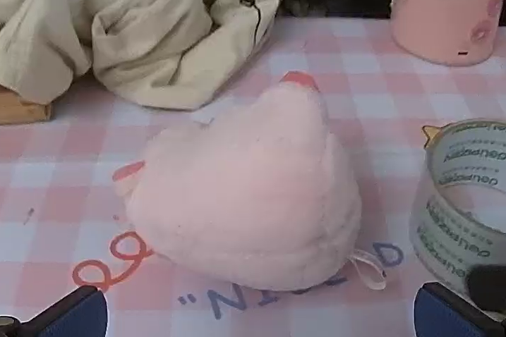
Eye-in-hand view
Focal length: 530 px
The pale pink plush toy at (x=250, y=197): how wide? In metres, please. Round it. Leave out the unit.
0.09
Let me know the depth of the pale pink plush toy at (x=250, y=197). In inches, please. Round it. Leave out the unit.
8
